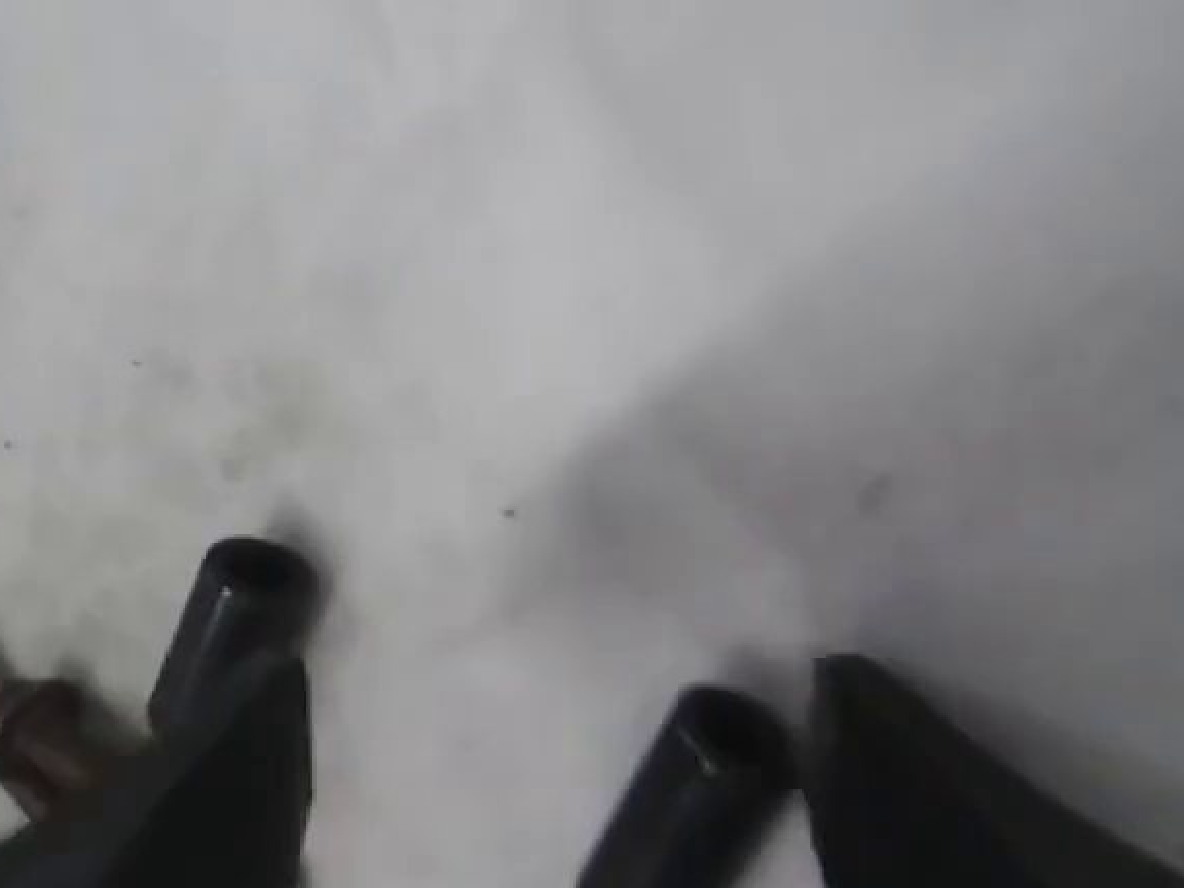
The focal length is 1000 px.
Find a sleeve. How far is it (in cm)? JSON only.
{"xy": [687, 825], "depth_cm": 13.0}
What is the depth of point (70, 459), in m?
0.203
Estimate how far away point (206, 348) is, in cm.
18.1
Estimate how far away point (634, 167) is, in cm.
13.7
